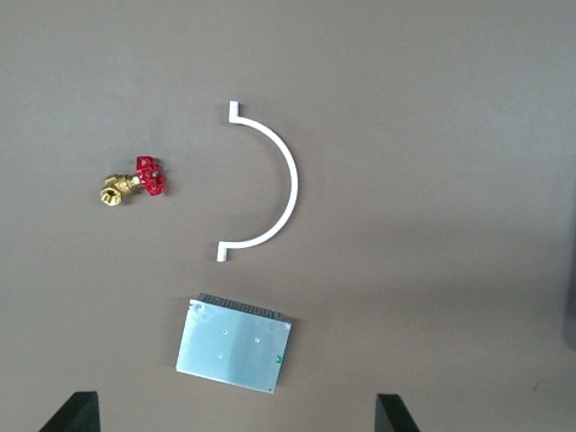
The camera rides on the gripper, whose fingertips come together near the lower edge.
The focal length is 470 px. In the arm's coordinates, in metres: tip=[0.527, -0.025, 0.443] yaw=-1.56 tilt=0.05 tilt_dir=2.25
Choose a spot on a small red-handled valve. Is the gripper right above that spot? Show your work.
Small red-handled valve: at (150, 179)
Where the gripper would land: (271, 249)
Offset right in the picture: about -0.142 m
Offset up in the picture: about 0.094 m
Picture right, in the arm's axes = (cos(yaw), sin(yaw)) = (cos(-1.56), sin(-1.56)) = (0.011, -1.000)
Picture up, in the arm's axes = (-sin(yaw), cos(yaw)) = (1.000, 0.011)
Move = offset right * picture right + offset up * picture up = -0.142 * (0.011, -1.000) + 0.094 * (1.000, 0.011) = (0.092, 0.143) m
New position = tip + move = (0.527, -0.025) + (0.092, 0.143) = (0.619, 0.118) m
Length of the move = sqrt(0.092^2 + 0.143^2) = 0.170 m
Lined up (within 0.02 m)? 0.170 >= 0.02, so no
